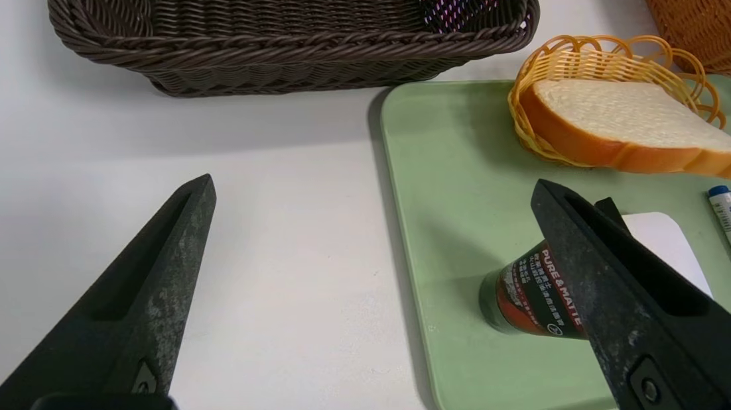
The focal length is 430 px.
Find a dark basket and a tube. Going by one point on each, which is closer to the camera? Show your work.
Dark basket: at (286, 22), depth ≈ 35.8 cm
Tube: at (529, 291), depth ≈ 25.8 cm
Depths: 25.8 < 35.8
Closer to the camera: tube
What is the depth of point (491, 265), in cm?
32.5
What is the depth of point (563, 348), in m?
0.312
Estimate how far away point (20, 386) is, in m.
0.062
